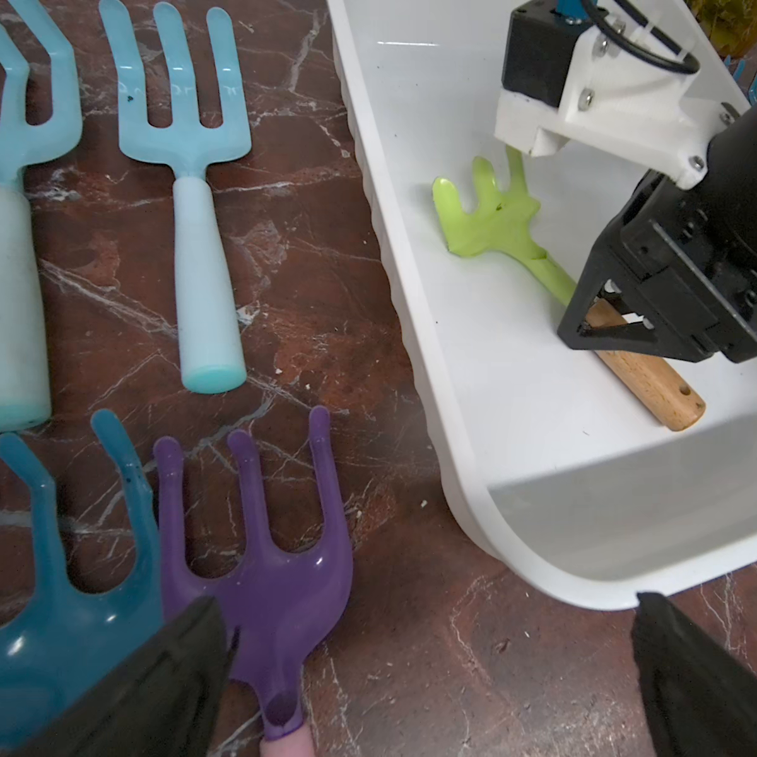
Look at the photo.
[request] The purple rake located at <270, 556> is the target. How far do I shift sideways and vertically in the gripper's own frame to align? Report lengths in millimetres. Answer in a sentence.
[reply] The alignment correction needed for the purple rake located at <270, 556> in the gripper's frame is 64 mm to the left and 52 mm down.
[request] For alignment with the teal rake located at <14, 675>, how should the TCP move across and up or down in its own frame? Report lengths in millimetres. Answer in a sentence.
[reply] The alignment correction needed for the teal rake located at <14, 675> in the tool frame is 138 mm to the left and 59 mm down.
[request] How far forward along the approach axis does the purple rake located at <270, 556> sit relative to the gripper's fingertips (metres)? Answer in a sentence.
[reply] For the fingertips to be even with the purple rake located at <270, 556>, the arm must advance 0.061 m.
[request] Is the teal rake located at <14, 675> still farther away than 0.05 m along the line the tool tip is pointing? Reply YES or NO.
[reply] NO.
